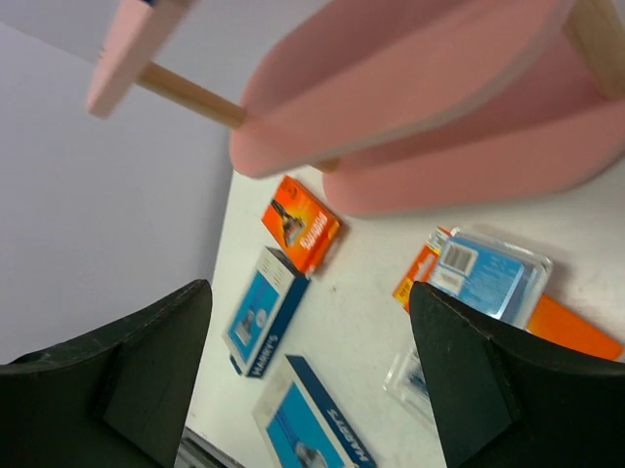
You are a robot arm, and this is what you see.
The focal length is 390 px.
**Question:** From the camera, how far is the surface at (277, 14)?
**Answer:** 61 cm.

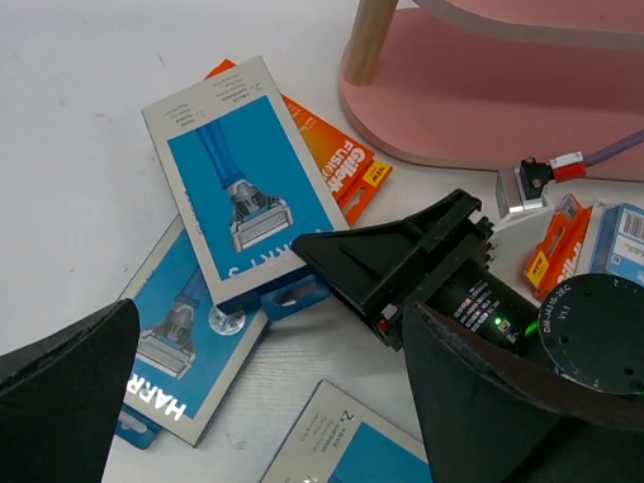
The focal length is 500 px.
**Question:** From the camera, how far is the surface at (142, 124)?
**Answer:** 48 cm.

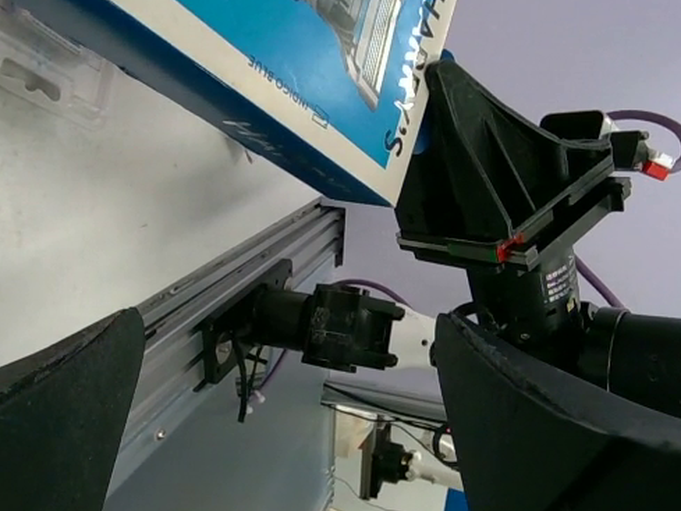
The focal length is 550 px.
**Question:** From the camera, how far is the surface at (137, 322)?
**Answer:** 14 cm.

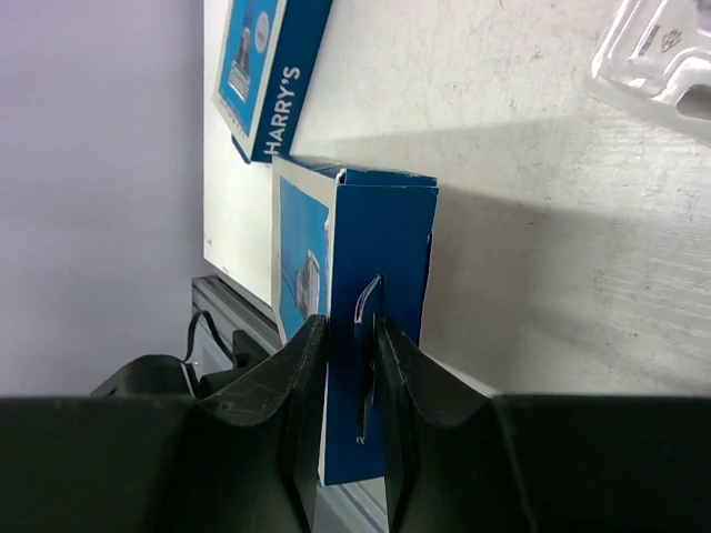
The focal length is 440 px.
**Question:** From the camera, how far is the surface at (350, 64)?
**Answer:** 29 cm.

